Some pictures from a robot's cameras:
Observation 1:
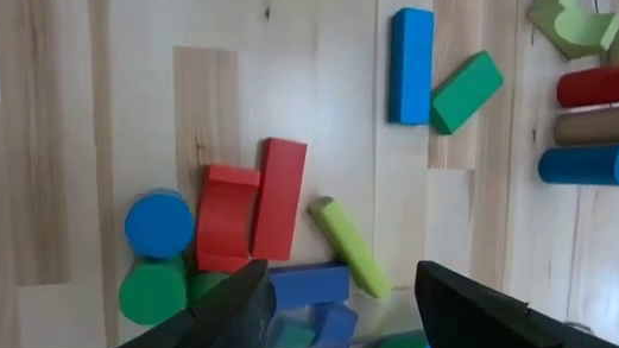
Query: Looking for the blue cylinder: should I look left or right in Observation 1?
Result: Left.
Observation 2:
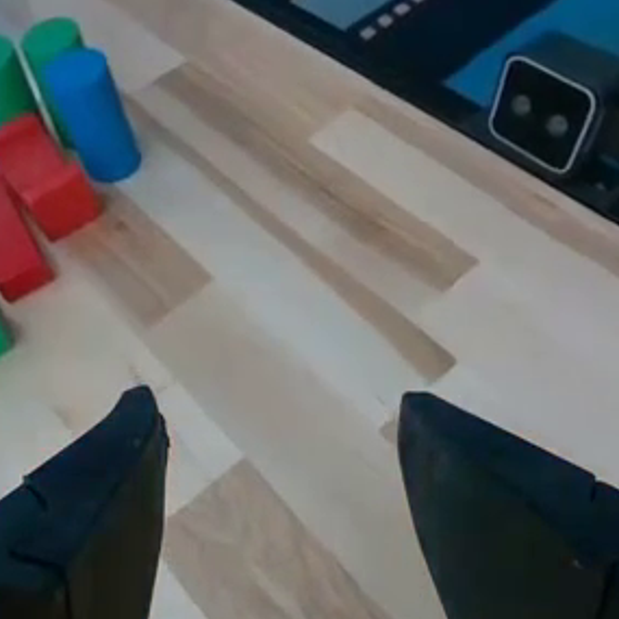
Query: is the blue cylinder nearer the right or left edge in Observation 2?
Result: Left.
